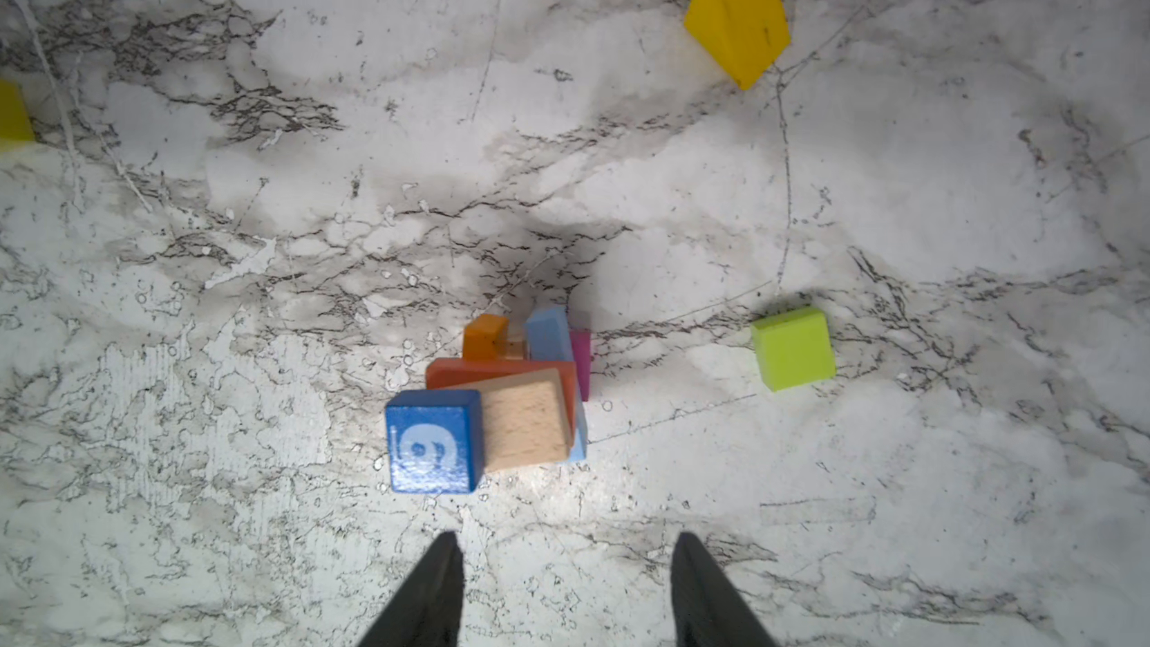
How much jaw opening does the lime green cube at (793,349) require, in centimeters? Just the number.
3.4
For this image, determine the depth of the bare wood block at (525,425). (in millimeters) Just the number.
168
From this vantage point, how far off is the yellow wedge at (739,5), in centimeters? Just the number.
18.6
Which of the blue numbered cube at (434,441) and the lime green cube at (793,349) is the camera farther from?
lime green cube
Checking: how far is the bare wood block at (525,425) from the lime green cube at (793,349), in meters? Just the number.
0.130
